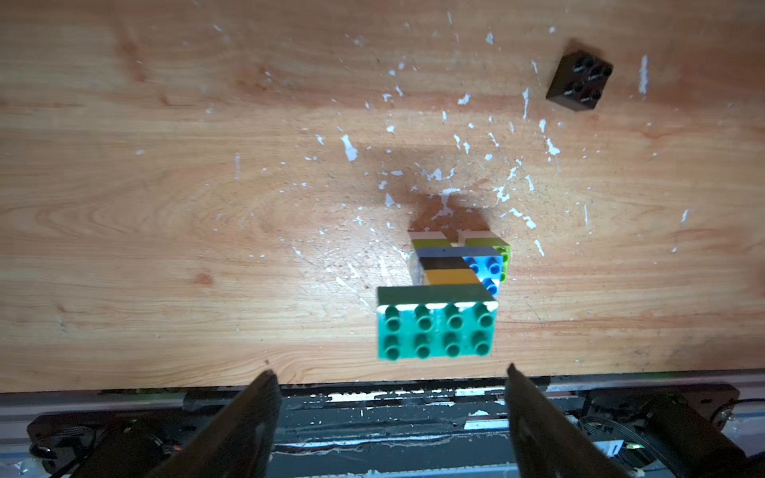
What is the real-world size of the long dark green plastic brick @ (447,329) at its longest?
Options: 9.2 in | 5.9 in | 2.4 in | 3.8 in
2.4 in
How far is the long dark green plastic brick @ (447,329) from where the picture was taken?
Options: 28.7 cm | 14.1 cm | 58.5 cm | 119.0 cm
14.1 cm
